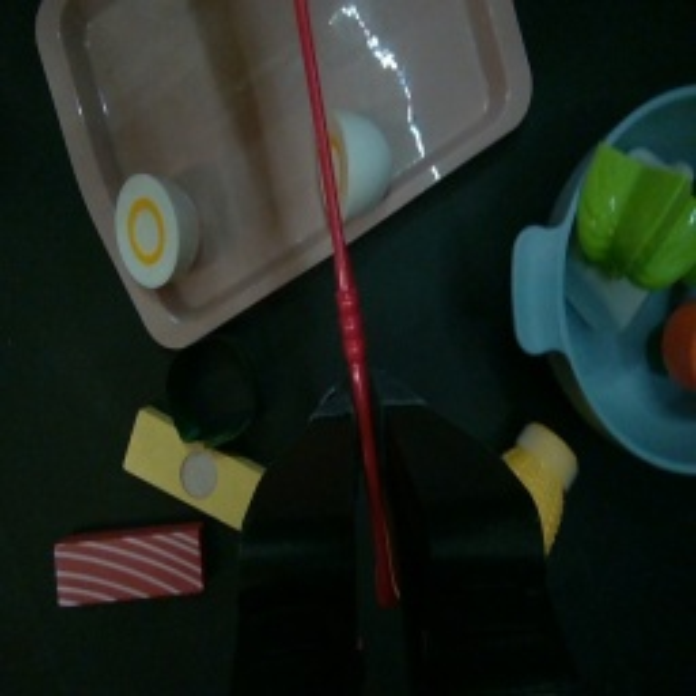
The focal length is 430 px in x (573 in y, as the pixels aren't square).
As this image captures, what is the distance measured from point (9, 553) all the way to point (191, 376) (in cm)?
12.7

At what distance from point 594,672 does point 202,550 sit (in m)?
0.218

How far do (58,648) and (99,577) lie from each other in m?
0.046

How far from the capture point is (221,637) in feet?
0.770

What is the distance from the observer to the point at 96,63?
0.210m

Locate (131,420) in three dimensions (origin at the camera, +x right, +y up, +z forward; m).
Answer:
(-0.117, -0.030, 0.228)

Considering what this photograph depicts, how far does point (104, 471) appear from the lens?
0.229 metres

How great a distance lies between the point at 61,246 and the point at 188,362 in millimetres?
84

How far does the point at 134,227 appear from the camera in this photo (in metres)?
0.194

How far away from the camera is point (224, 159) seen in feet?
0.698

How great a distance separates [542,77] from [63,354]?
274 millimetres

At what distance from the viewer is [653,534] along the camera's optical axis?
0.231 metres

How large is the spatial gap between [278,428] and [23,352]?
0.142 meters

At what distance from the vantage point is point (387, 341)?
0.222 m

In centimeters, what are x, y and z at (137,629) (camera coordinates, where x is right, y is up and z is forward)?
(-11.8, -11.7, 23.4)

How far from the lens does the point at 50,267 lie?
0.225 m

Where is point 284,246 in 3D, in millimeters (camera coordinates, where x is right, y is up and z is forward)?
(-33, 38, 215)

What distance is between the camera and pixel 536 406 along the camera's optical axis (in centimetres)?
22.5
